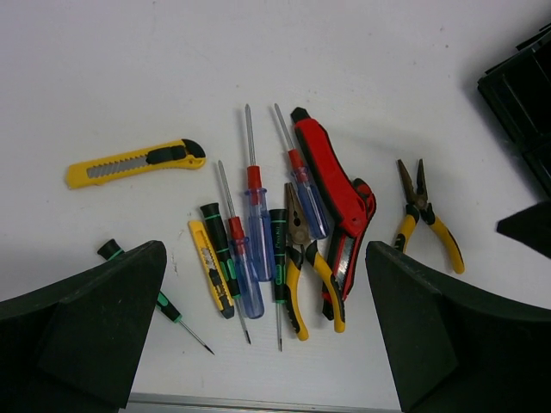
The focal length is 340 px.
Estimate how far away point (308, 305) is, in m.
0.358
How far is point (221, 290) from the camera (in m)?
0.324
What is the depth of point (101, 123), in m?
0.320
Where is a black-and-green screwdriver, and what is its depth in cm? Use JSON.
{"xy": [109, 249], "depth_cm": 29.4}
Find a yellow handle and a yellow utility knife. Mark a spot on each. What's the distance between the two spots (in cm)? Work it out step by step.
Yellow handle: pixel (441, 230), depth ≈ 41.5 cm
Yellow utility knife: pixel (184, 154), depth ≈ 32.8 cm
Gap across the image ≈ 30.4 cm
Depth gap = 41.5 - 32.8 = 8.7 cm
Straight-line distance = sqrt(gap across the image^2 + depth gap^2) = sqrt(30.4^2 + 8.7^2) = 31.6 cm
